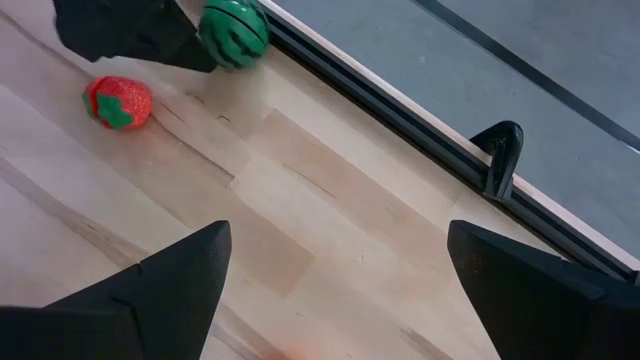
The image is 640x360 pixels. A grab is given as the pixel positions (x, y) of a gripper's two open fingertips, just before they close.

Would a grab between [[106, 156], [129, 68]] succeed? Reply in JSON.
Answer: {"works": true}

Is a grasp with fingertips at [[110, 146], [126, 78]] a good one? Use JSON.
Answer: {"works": true}

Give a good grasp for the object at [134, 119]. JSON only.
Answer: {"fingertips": [[92, 136], [162, 86]]}

